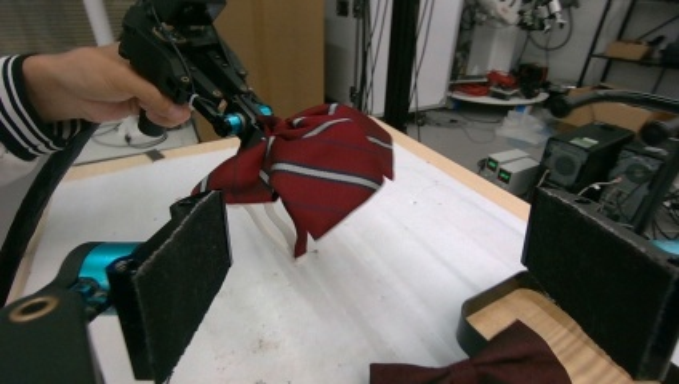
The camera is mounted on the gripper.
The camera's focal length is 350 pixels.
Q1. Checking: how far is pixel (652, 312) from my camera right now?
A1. Close to 0.060m.

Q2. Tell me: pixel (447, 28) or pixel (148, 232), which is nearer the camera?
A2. Pixel (148, 232) sits closer.

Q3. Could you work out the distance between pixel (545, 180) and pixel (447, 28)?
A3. Somewhere around 1.314m.

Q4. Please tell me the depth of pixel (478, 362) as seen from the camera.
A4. It's about 0.217m away.

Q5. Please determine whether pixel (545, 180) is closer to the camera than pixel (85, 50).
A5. No

